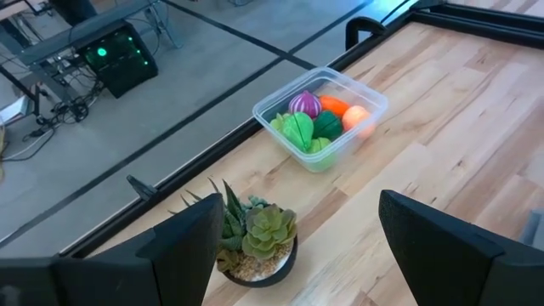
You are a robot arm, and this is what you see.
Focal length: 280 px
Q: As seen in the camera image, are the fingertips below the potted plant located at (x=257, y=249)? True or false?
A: false
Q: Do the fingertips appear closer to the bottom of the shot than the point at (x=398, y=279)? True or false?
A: false
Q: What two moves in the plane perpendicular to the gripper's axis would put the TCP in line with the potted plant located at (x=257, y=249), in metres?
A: left: 0.029 metres, then down: 0.148 metres
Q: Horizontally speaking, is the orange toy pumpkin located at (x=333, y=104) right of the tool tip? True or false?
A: true
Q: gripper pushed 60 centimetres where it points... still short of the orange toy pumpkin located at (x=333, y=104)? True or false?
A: false
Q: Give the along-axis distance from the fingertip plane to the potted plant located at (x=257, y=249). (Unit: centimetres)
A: approx. 15.7 centimetres
